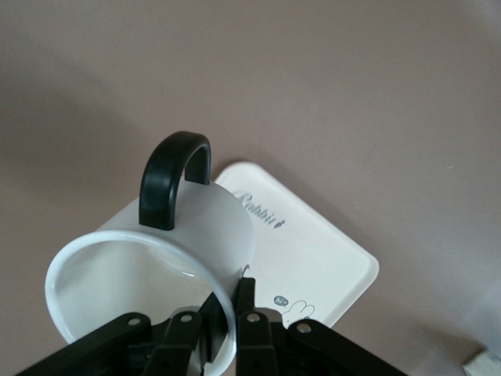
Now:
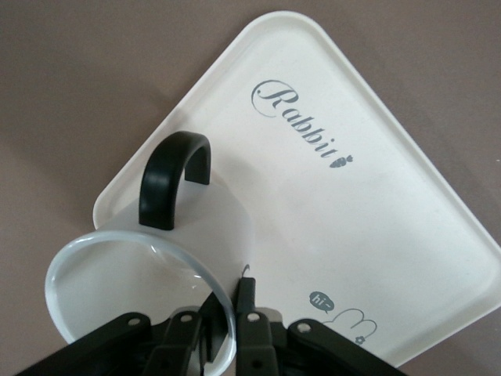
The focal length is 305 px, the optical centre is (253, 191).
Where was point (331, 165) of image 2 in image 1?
[274, 227]
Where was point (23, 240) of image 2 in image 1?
hidden
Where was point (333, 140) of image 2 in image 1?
[273, 214]
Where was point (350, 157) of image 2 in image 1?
[283, 221]
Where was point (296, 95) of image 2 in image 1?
[251, 195]
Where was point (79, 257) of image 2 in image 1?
moved
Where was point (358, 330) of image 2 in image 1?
[304, 313]
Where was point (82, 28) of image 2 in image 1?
[130, 180]
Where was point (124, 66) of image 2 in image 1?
hidden
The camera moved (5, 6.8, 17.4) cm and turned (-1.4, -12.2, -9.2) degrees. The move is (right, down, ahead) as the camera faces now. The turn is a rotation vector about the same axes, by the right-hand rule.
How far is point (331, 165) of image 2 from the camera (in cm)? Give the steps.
In image 1: (274, 227)
Lens distortion: small
Without the rotation = (274, 227) rotated by (1.4, 12.2, 9.2) degrees = (335, 229)
Parallax in y = 229 - 165 = 64 px
Pixels from centre = 229 - 191 = 38 px
Depth = (focal length * move down - pixels from centre * move ahead) / parallax = (305 * 6.8 - 38 * 17.4) / 64 = (2074 - 661.2) / 64 = 1412.8 / 64 = 22.1 cm
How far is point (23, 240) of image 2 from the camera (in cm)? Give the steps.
In image 1: hidden, so can't triangulate
Depth ≈ 25.2 cm
